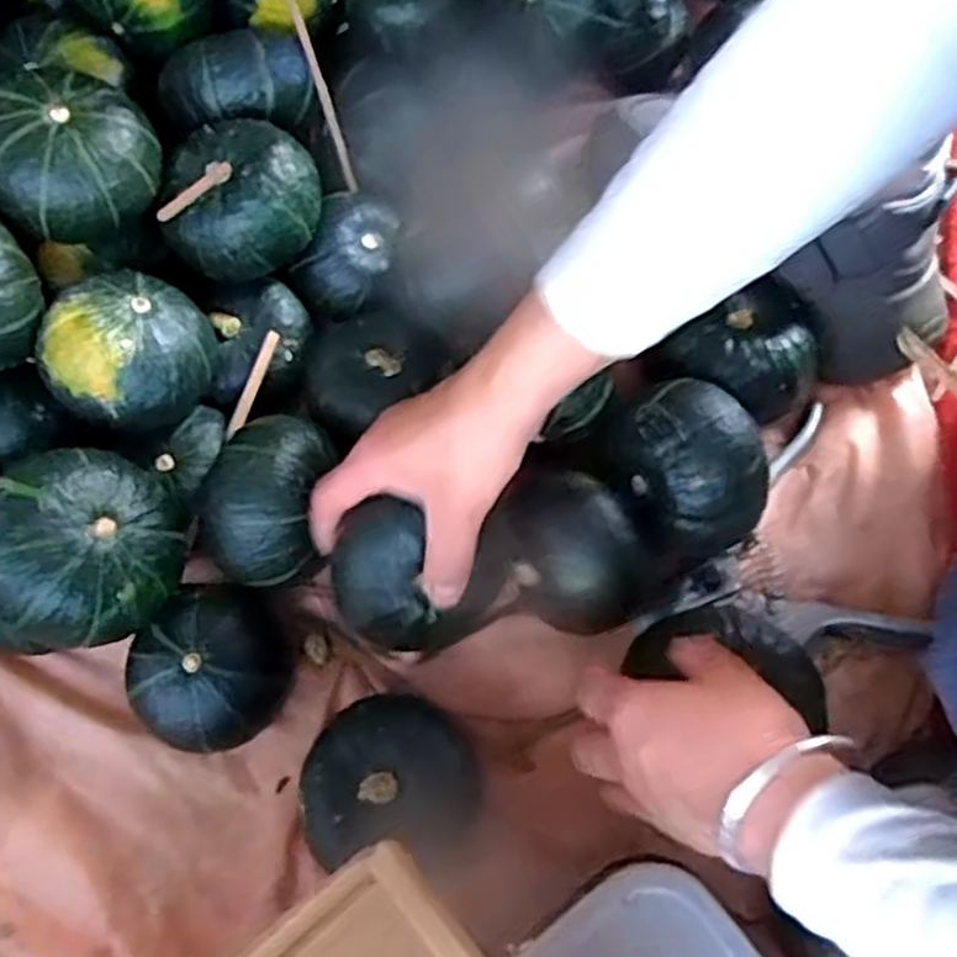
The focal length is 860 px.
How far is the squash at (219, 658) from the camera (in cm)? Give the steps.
Opposite edges: (209, 583), (209, 753)
Physical size ≈ 9.3 cm
Size in the image = 753 − 583 = 170 px
Depth = focal length × physical size / size in the image = 860 × 9.3 / 170 = 47.0 cm
